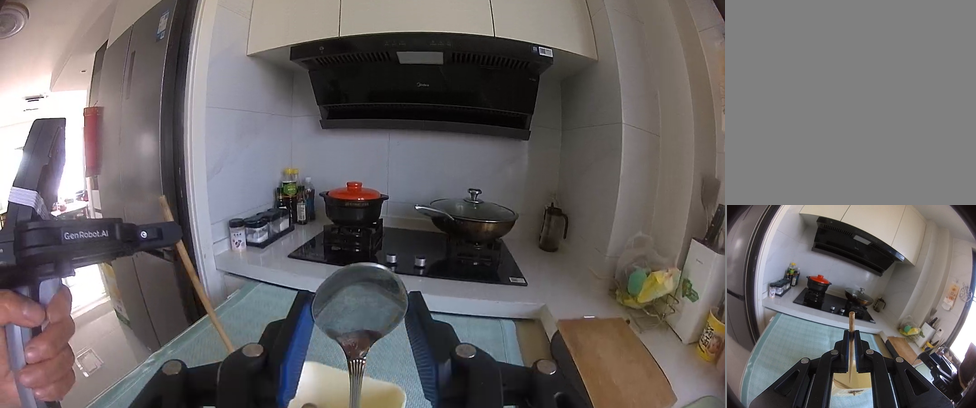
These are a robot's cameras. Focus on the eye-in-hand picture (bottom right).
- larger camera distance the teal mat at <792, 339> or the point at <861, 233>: point at <861, 233>
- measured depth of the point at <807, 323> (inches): 23
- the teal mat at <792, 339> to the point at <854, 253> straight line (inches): 36
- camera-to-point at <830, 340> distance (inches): 22
